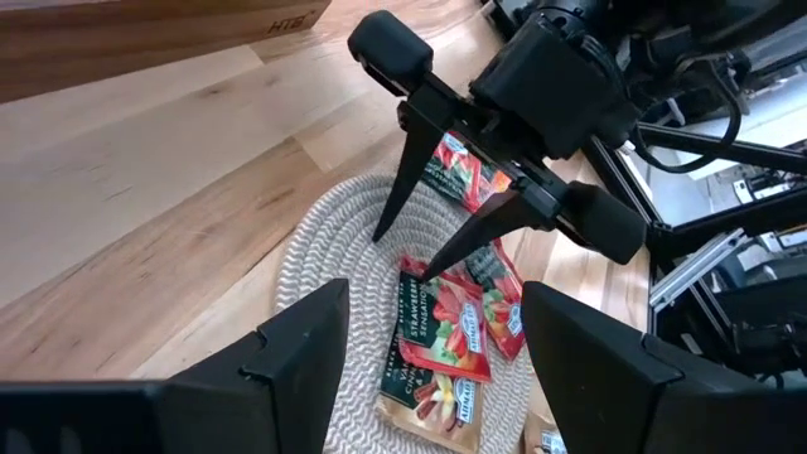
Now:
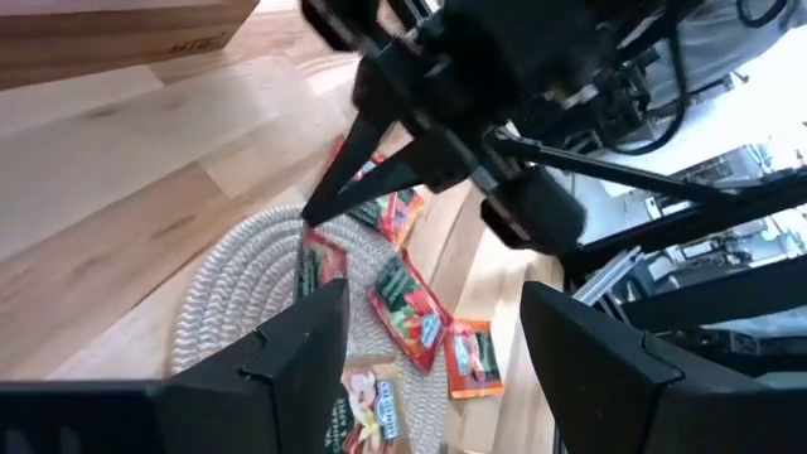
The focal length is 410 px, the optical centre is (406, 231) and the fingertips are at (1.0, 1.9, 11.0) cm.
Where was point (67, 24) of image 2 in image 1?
[187, 5]
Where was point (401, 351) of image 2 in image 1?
[487, 332]
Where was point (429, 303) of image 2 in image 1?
[517, 290]
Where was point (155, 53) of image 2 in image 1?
[255, 33]
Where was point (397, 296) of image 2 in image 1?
[486, 278]
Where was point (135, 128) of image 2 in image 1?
[240, 105]
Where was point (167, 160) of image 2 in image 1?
[267, 136]
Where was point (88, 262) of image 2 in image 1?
[209, 229]
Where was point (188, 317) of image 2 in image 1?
[286, 282]
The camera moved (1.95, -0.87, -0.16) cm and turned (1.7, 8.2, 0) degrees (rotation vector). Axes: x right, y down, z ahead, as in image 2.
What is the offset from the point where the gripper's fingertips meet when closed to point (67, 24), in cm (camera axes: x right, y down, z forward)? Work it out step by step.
In image 1: (187, 5)
Lens distortion: small
Without the rotation = (187, 5) rotated by (-1.7, -8.2, 0) degrees = (109, 0)
Disparity in x = 109 - 67 = 42 px
Pixels from centre = 109 - 406 = -297 px
Depth = (focal length * move right - pixels from centre * move ahead) / disparity = (410 * 1.95 - (-297) * (-0.16)) / 42 = (799.5 - 47.52) / 42 = 751.98 / 42 = 17.9 cm
Right of the camera: about -15.0 cm
Down from the camera: about -9.1 cm
Offset = (right, down, depth) - fingertips = (-15.0, -9.1, 17.9) - (1.0, 1.9, 11.0) = (-16.0, -11.0, 6.9) cm
Would closing now pinch that exact spot? no
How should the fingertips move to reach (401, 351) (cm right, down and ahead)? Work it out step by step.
In image 1: (487, 332)
Lens distortion: small
Without the rotation = (487, 332) rotated by (-1.7, -8.2, 0) degrees = (428, 343)
Disparity in x = 428 - 401 = 27 px
Pixels from centre = 428 - 406 = 22 px
Depth = (focal length * move right - pixels from centre * move ahead) / disparity = (410 * 1.95 - 22 * (-0.16)) / 27 = (799.5 - (-3.52)) / 27 = 803.02 / 27 = 29.7 cm
Right of the camera = (x - centre x) * depth / focal length = (401 - 406) * 29.7 / 410 = -0.4 cm
Down from the camera = (y - centre y) * depth / focal length = (351 - 231) * 29.7 / 410 = 8.7 cm
Offset = (right, down, depth) - fingertips = (-0.4, 8.7, 29.7) - (1.0, 1.9, 11.0) = (-1.4, 6.8, 18.7) cm
Would closing now pinch that exact spot? no
